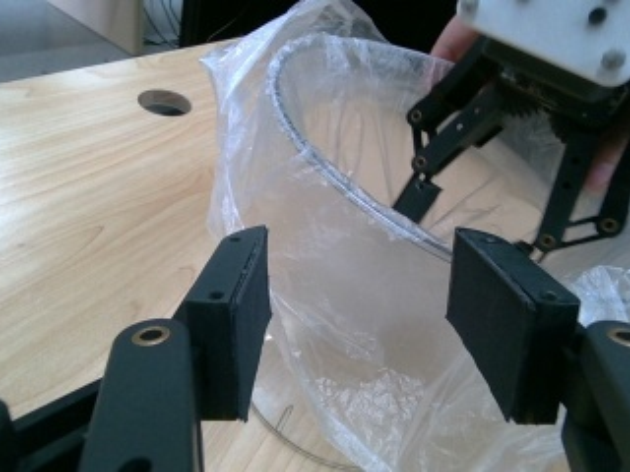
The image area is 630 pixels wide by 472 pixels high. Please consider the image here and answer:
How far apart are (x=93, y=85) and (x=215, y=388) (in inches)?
16.13

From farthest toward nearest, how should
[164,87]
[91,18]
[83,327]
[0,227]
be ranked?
[91,18]
[164,87]
[0,227]
[83,327]

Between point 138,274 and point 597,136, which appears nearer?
point 597,136

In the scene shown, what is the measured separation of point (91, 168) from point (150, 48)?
1.84 meters

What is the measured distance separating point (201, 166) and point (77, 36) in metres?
1.88

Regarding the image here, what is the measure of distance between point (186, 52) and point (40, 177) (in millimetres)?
274

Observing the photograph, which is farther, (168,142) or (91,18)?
(91,18)

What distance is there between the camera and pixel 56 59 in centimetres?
163.5

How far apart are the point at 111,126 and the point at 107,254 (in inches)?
5.76

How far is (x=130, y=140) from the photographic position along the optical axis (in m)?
0.36

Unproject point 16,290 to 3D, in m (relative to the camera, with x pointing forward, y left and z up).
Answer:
(0.235, 0.163, -0.030)

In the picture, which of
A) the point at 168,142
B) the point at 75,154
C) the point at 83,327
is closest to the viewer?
the point at 83,327

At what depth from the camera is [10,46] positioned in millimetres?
1616

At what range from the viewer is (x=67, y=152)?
325mm

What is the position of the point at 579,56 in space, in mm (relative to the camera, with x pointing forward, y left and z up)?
(143, -90, 61)

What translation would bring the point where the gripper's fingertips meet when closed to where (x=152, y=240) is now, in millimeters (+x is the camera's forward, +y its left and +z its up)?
(173, 120, 4)

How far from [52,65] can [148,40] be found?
1.528ft

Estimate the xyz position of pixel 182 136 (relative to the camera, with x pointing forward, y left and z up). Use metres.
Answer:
(0.381, 0.118, 0.088)

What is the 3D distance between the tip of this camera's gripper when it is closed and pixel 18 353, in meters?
0.19

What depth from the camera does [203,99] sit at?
1.438 feet

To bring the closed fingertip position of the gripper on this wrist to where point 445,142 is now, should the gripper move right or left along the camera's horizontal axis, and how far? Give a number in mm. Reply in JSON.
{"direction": "right", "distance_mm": 48}

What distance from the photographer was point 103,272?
0.26 meters

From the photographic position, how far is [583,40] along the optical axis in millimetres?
140

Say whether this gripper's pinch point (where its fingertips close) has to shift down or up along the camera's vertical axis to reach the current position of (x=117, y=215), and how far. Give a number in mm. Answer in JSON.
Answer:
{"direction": "up", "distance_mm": 22}

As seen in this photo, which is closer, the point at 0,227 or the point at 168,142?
the point at 0,227

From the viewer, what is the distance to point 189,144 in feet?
1.24

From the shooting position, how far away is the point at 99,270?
0.851 ft
